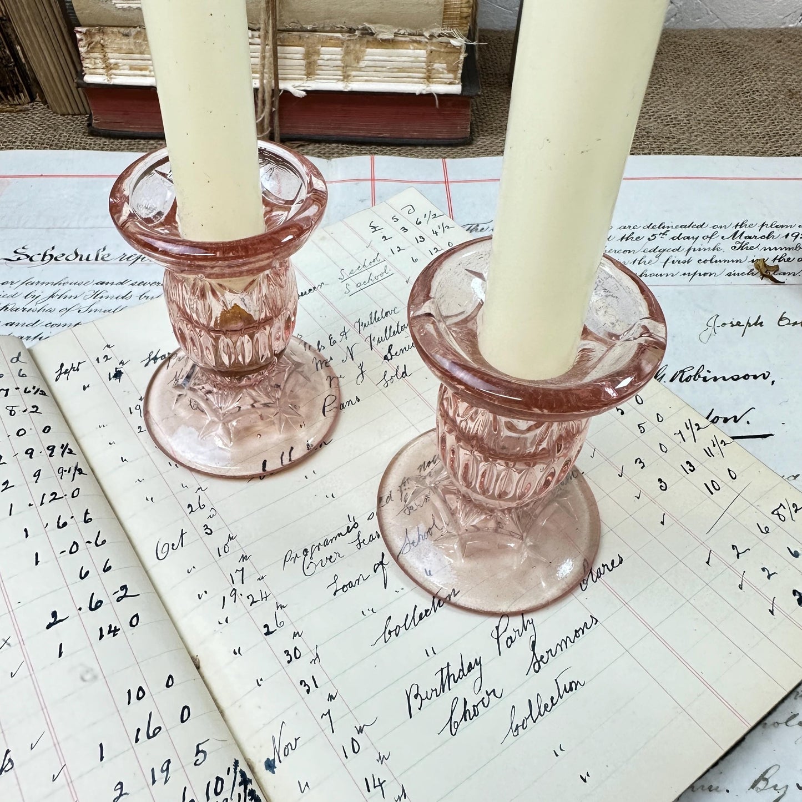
What's your best estimate of how long the worn book spine located at (297, 59) is, in m? Digits only.
0.14
Work out whether the candlestick rim located at (528, 393) or the pink glass candlestick located at (509, 443) is the more distant one.
pink glass candlestick
What's the camera's distance to the worn book spine located at (297, 59), in m? Digits only.
0.41
What's the minimum gripper opening that fits around the candlestick rim located at (528, 393), in m? Digits only.
0.05
What's the as-the-crow-flies distance from the candlestick rim located at (528, 393) to the pink glass candlestick located at (509, 443), in m? Digits only.
0.04
